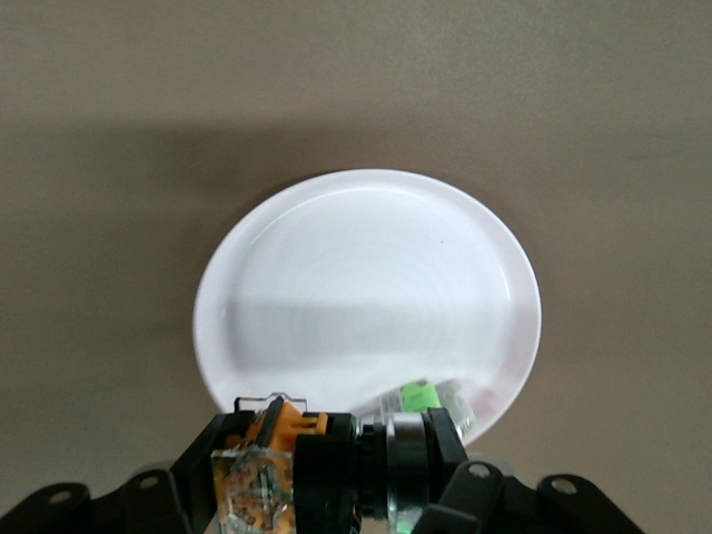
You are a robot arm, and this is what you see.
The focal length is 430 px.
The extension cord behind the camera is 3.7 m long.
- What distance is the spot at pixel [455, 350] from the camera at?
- From the viewpoint of this photo, the spot at pixel [455, 350] is 25.1 cm away.
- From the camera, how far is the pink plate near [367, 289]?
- From where the picture was taken, the pink plate near [367, 289] is about 23.6 cm away.
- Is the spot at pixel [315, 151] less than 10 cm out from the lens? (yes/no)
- no
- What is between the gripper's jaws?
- A clear and black part with orange inside
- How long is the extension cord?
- The extension cord is 3.7 m long.
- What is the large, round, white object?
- It is a shallow plate.
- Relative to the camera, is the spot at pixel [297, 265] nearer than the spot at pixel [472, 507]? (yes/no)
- no
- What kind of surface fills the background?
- A plain brownish-tan surface
